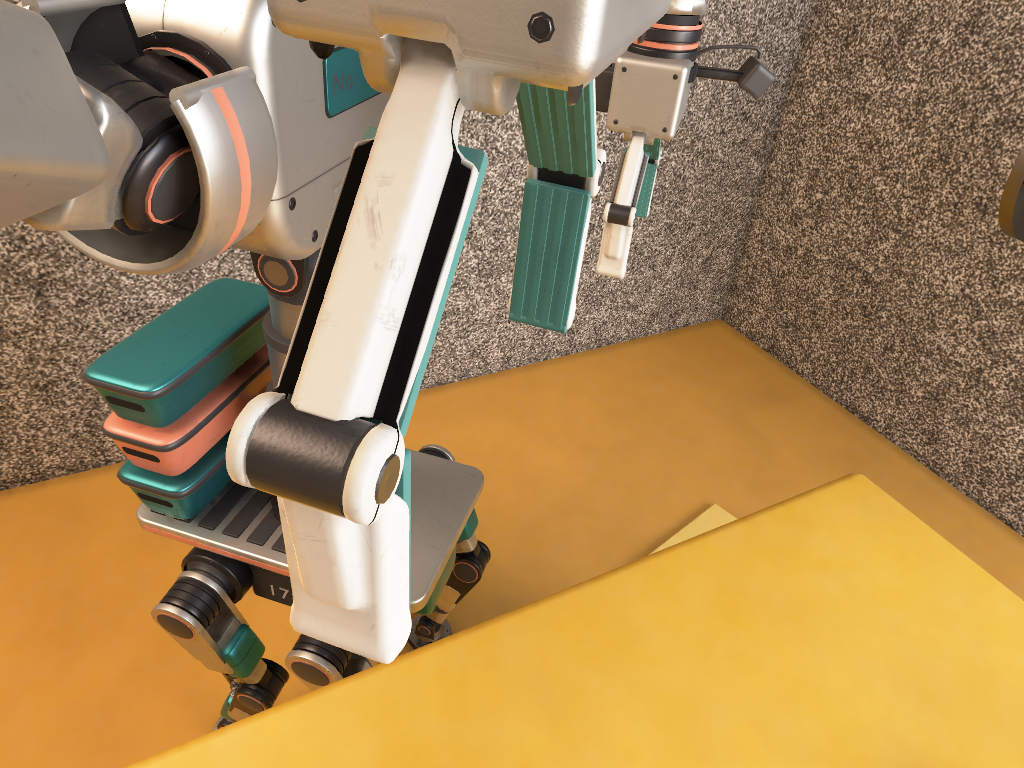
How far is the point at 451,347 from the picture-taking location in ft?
7.41

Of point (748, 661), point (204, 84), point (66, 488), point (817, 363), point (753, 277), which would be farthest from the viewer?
point (753, 277)

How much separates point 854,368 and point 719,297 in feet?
2.01

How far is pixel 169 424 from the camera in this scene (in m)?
0.96

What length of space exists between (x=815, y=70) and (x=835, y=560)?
195.6 centimetres

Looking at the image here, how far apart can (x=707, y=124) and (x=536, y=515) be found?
1.36 meters

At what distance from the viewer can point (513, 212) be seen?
2.08m

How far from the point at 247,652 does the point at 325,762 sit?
1.976 feet

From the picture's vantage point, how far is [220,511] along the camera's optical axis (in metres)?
1.08

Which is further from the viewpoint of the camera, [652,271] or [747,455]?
[652,271]

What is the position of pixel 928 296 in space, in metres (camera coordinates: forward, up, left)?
(2.054, 0.257, -1.221)

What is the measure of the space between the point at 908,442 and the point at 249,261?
203.3 centimetres

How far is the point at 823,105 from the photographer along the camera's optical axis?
221.8 cm

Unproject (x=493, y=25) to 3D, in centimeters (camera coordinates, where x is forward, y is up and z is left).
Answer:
(11.0, 5.6, 0.3)

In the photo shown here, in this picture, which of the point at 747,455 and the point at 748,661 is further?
the point at 747,455

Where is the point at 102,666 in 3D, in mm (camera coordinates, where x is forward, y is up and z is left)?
(1452, -586, 849)

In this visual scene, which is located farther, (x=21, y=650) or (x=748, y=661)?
(x=21, y=650)

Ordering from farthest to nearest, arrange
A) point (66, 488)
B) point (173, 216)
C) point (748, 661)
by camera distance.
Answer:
point (66, 488) → point (748, 661) → point (173, 216)

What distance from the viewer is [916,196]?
2.02m

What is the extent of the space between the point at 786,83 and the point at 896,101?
40.0cm

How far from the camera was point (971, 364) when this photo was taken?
1.99 metres

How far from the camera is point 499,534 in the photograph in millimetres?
1825

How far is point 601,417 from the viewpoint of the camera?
7.404 feet
